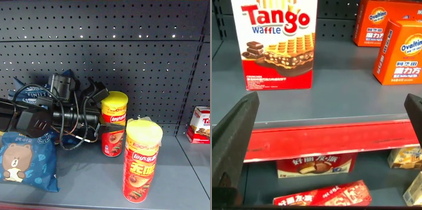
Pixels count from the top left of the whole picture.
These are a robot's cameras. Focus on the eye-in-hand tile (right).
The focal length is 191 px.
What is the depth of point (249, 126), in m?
0.108
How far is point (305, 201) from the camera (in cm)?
48.6
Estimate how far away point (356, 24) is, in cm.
50.0
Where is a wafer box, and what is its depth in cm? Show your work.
Position in the image: (277, 43)
Edges: (239, 45), (314, 45)
Apparent span = 314 − 239 = 75 px
True span ≈ 10.6 cm
Distance from the camera = focal length × true span ÷ apparent span = 191 × 10.6 ÷ 75 = 27.0 cm
